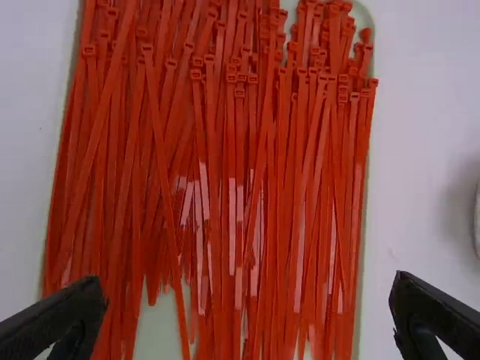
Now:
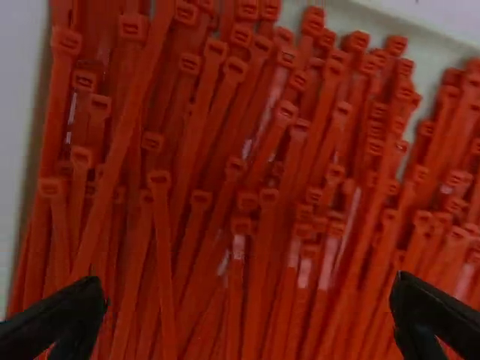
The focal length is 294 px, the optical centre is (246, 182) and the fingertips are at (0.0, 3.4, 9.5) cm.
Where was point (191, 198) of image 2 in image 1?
[166, 63]
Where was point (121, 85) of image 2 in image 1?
[123, 1]
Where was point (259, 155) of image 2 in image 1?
[201, 38]
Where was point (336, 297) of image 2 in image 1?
[260, 133]
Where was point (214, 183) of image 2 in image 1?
[178, 55]
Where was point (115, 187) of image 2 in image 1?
[123, 52]
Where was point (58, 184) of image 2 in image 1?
[93, 46]
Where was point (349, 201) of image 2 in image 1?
[257, 66]
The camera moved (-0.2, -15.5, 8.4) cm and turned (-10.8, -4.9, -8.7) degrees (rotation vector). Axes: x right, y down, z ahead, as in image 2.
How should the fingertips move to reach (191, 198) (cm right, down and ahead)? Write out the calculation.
Match in image 1: (166, 63)
Lens distortion: small
Corrected for the turn = (166, 63) rotated by (10.8, 4.9, 8.7) degrees = (210, -15)
Shift in y = -15 - 198 = -213 px
Pixels from centre = -15 - 182 = -197 px
Depth = (focal length · move down - pixels from centre · move ahead) / shift = (294 · (-15.5) - (-197) · 8.4) / (-213) = (-4557 - (-1654.8)) / (-213) = -2902.2 / (-213) = 13.6 cm
Right of the camera = (x - centre x) · depth / focal length = (191 - 246) · 13.6 / 294 = -2.5 cm
Down from the camera = (y - centre y) · depth / focal length = (198 - 182) · 13.6 / 294 = 0.7 cm
Offset = (right, down, depth) - fingertips = (-2.5, 0.7, 13.6) - (0.0, 3.4, 9.5) = (-2.5, -2.7, 4.1) cm
If I closed now, would that point be between the fingertips? no
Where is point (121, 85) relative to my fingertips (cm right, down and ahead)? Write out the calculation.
Match in image 1: (123, 1)
Lens distortion: small
Corrected for the turn = (123, 1) rotated by (10.8, 4.9, 8.7) degrees = (171, -97)
Shift in y = -97 - 85 = -182 px
Pixels from centre = -97 - 182 = -279 px
Depth = (focal length · move down - pixels from centre · move ahead) / shift = (294 · (-15.5) - (-279) · 8.4) / (-182) = (-4557 - (-2343.6)) / (-182) = -2213.4 / (-182) = 12.2 cm
Right of the camera = (x - centre x) · depth / focal length = (121 - 246) · 12.2 / 294 = -5.2 cm
Down from the camera = (y - centre y) · depth / focal length = (85 - 182) · 12.2 / 294 = -4.0 cm
Offset = (right, down, depth) - fingertips = (-5.2, -4.0, 12.2) - (0.0, 3.4, 9.5) = (-5.2, -7.4, 2.7) cm
If I closed now, would that point be between the fingertips? no
